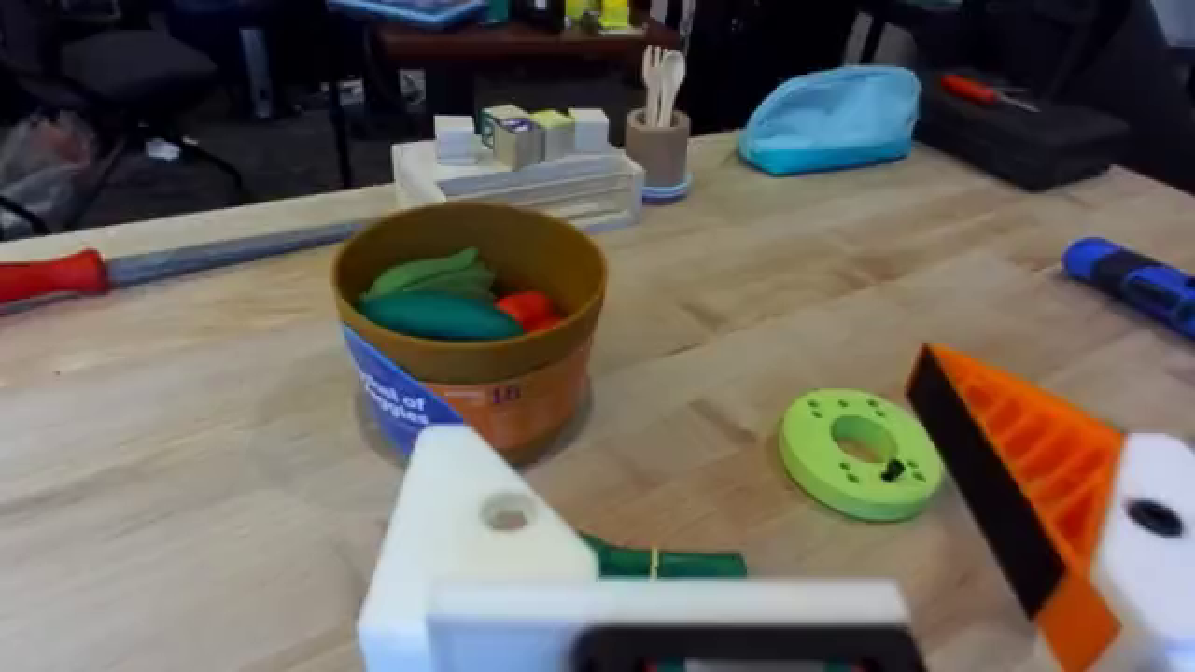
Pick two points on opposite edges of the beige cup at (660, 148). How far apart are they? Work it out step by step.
Actual size ≈ 5.5 cm
Edge pixels: (627, 147), (686, 150)
Size in pixels = √((686 - 627)² + (150 - 147)²) = 59 px
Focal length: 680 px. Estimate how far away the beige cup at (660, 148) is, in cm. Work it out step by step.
Distance from the camera = focal length × actual size / size in pixels = 680 × 5.5 / 59 = 63.4 cm
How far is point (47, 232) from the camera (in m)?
1.939
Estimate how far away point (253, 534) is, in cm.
32.3
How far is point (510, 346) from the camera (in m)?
0.299
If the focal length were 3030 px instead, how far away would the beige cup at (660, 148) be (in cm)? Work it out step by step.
Distance from the camera = focal length × actual size / size in pixels = 3030 × 5.5 / 59 = 282.5 cm
